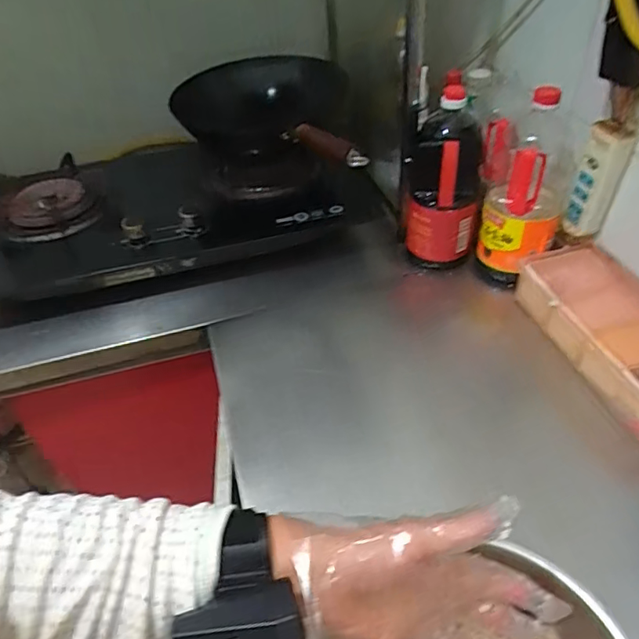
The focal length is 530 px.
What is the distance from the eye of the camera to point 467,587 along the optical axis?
13.91 inches

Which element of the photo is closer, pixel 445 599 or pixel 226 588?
pixel 226 588

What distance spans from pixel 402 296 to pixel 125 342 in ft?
1.470

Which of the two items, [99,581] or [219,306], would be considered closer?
[99,581]

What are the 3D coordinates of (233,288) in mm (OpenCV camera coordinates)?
(-148, -54, 907)

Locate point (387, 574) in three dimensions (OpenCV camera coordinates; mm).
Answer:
(41, 154, 315)

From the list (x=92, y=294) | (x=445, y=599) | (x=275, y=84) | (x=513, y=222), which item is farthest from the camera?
(x=275, y=84)

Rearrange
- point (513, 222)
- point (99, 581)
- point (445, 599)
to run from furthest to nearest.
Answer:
point (513, 222)
point (445, 599)
point (99, 581)

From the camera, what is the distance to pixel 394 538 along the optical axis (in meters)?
0.311

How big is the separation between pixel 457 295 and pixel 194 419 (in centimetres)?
53.0

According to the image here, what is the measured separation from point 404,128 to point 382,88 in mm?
284

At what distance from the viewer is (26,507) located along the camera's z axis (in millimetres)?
309

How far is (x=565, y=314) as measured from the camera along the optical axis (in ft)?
2.314

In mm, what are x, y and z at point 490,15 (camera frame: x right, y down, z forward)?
(348, -620, 1093)

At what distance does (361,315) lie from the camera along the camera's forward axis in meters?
0.842

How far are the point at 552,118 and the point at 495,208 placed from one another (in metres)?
0.152

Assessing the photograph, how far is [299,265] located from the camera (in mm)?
919

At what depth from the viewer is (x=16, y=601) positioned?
28.0 cm

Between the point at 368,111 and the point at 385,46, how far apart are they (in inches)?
5.86

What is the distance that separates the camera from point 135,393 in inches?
38.28

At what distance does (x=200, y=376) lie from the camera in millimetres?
954

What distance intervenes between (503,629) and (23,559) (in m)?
0.326

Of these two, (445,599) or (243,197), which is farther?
(243,197)
